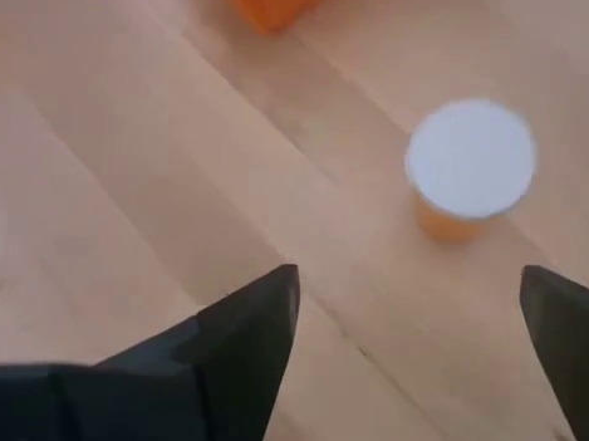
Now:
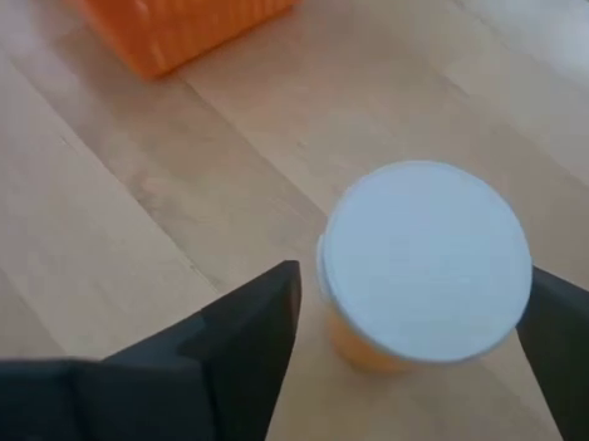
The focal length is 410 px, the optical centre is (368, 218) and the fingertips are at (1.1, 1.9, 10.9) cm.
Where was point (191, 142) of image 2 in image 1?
[304, 80]
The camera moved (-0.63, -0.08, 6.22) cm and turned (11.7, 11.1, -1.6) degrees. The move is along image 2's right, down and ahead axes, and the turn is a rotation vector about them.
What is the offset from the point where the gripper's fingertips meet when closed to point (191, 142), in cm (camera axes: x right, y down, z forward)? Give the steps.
Same point in image 1: (304, 80)
Lens distortion: small
Without the rotation = (304, 80) rotated by (-11.7, -11.1, 1.6) degrees = (227, 161)
Parallax in x = 227 − 191 = 36 px
Pixels from centre = 227 − 368 = -141 px
Depth = (focal length × move right − pixels from centre × move ahead) ÷ parallax = (410 × (-0.63) − (-141) × 6.22) ÷ 36 = (-258.3 − (-877.02)) ÷ 36 = 618.72 ÷ 36 = 17.2 cm
Right of the camera = (x − centre x) × depth ÷ focal length = (191 − 368) × 17.2 ÷ 410 = -7.4 cm
Down from the camera = (y − centre y) × depth ÷ focal length = (142 − 218) × 17.2 ÷ 410 = -3.2 cm
From the fingertips = (right, down, depth) − fingertips = (-7.4, -3.2, 17.2) − (1.1, 1.9, 10.9) = (-8.5, -5.1, 6.3) cm
If I closed now, would that point be between the fingertips? no
